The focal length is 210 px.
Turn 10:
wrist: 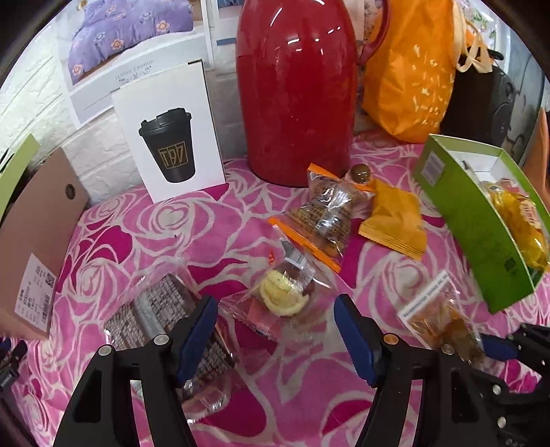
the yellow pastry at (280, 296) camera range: 12.0 centimetres
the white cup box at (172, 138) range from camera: 17.7 centimetres
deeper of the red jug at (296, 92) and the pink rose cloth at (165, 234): The pink rose cloth
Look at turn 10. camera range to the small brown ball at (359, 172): 22.4 centimetres
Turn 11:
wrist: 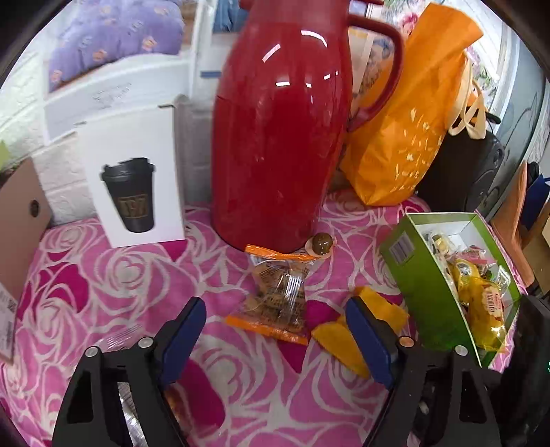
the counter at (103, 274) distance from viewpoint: 16.4 centimetres
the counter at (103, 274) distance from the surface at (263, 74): 23.5 centimetres
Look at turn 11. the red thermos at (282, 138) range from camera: 15.5 centimetres
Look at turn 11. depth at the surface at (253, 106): 13.5 centimetres
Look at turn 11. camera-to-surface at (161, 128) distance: 13.4 centimetres
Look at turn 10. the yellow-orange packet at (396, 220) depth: 16.1 centimetres
